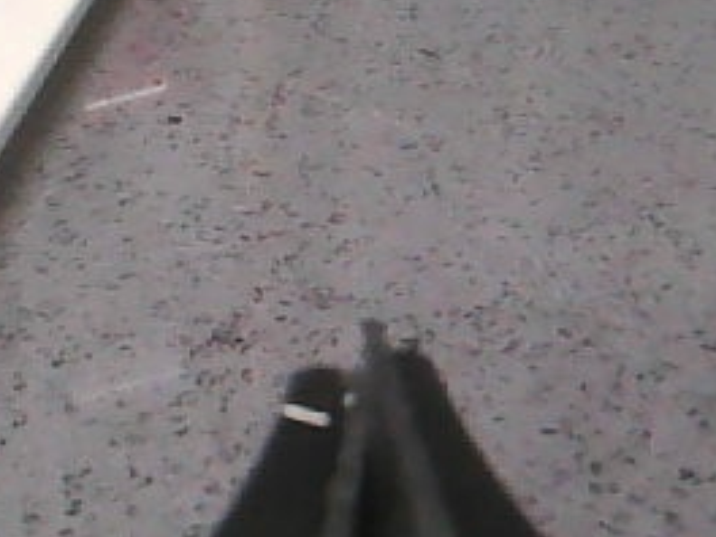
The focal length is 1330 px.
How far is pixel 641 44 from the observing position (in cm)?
36.8

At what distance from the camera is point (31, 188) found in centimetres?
29.8

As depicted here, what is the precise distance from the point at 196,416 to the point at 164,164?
0.09m

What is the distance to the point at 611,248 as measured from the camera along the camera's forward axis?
0.28m

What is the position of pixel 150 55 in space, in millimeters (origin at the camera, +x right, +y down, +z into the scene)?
(-56, -57, 354)

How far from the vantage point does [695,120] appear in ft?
1.08

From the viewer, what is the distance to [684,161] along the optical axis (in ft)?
1.03

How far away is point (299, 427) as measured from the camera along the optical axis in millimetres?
102

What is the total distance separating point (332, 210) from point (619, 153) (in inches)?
2.89

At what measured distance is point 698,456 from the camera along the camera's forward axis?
0.762ft

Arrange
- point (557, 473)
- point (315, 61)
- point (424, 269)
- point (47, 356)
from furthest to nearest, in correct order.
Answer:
1. point (315, 61)
2. point (424, 269)
3. point (47, 356)
4. point (557, 473)

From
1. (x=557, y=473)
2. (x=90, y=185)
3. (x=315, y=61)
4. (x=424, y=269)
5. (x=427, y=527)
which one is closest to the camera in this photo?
(x=427, y=527)

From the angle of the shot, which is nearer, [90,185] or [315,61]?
[90,185]

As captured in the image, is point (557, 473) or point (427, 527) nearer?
point (427, 527)

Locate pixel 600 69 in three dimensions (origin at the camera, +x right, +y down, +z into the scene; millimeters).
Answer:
(65, -53, 354)

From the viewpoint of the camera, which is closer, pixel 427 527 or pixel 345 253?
pixel 427 527

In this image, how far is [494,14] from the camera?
38.3 centimetres

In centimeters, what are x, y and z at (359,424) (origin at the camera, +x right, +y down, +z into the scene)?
(0.0, 1.1, 10.1)

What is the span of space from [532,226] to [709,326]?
0.04m

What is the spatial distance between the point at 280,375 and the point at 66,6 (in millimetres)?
146

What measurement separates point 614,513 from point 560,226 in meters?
0.08

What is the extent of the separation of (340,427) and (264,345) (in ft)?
0.50

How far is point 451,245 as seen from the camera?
283 mm
